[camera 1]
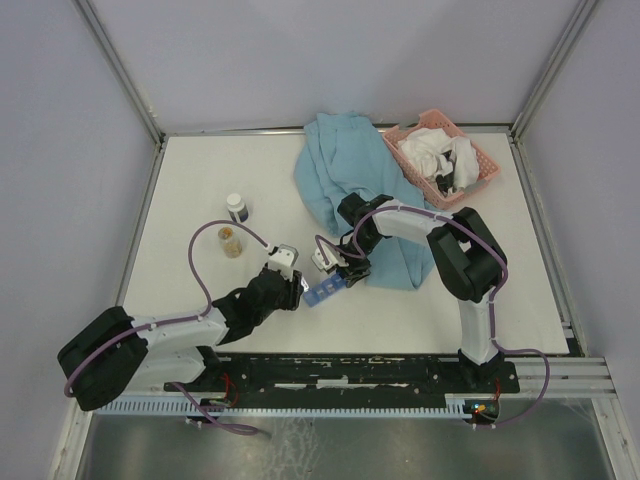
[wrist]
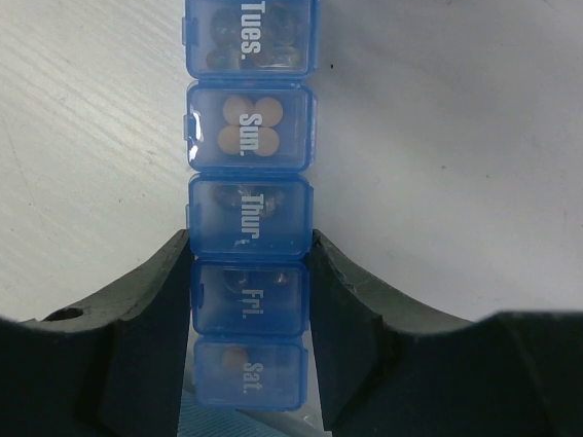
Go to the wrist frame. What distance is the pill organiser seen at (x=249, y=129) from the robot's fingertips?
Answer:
0.046 m
